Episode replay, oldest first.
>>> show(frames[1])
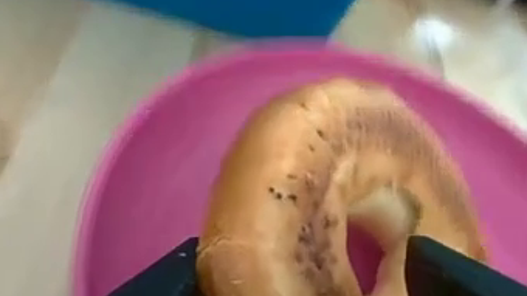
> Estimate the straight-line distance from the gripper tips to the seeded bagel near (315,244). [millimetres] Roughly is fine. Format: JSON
{"result_mm": 14}
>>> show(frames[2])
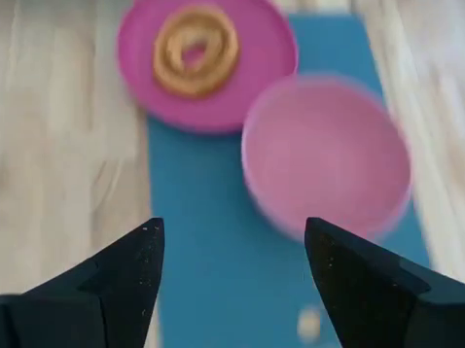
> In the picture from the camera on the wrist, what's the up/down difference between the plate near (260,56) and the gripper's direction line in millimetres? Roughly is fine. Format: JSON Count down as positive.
{"down_mm": -56}
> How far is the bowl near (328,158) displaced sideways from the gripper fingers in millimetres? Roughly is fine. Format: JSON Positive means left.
{"left_mm": -110}
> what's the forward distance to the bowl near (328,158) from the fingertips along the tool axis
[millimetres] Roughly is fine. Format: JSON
{"result_mm": 209}
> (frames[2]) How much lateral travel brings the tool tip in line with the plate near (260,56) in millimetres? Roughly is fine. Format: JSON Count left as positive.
{"left_mm": -46}
